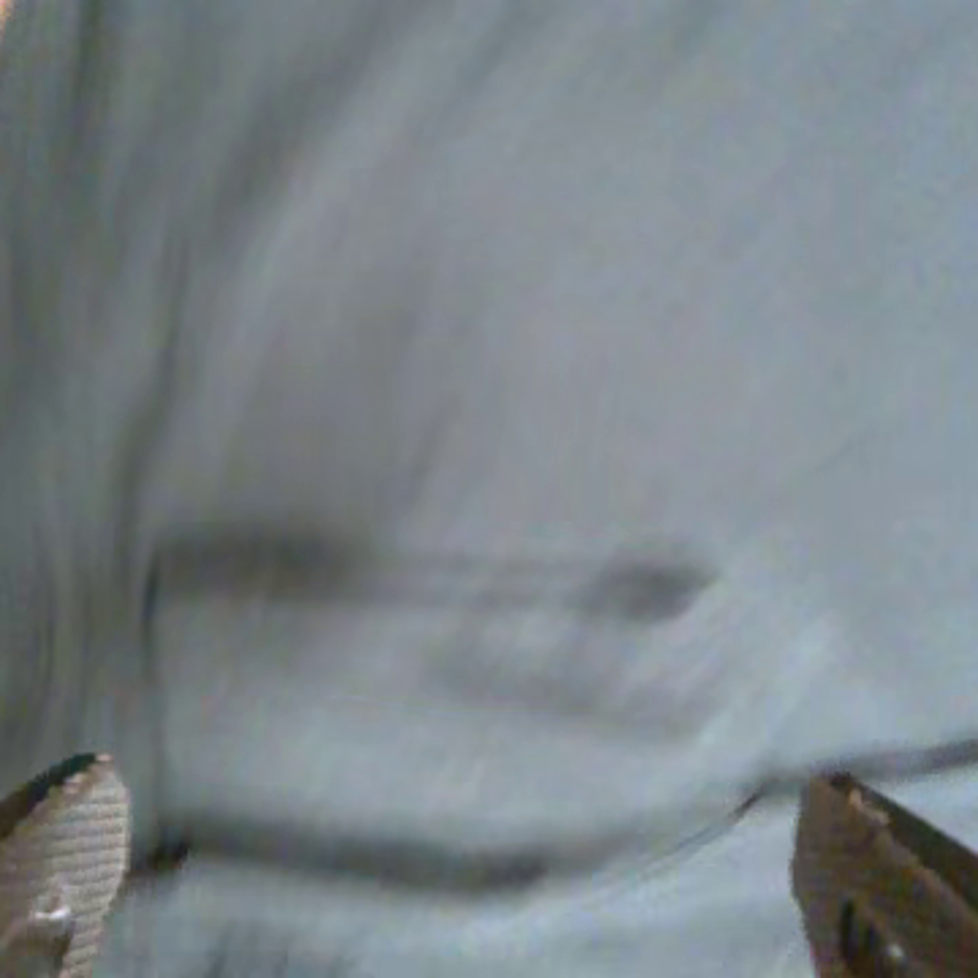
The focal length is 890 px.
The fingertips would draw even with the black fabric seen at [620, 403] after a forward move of 14.6 cm.
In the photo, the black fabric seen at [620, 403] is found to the right of the gripper.
